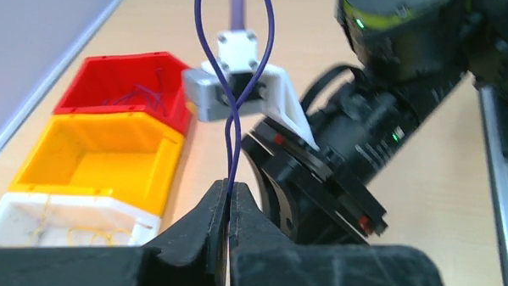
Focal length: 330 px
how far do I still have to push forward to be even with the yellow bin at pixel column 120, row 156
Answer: The fingertips would draw level with the yellow bin at pixel column 120, row 156 after a forward move of 21.9 cm.
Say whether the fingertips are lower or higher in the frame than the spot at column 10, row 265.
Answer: The fingertips are higher in the frame.
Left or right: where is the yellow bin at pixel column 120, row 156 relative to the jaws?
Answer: Horizontally, the yellow bin at pixel column 120, row 156 is offset from the gripper to the left.
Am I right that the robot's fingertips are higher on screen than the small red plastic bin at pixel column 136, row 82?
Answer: No.
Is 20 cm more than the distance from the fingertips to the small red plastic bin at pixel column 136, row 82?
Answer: No
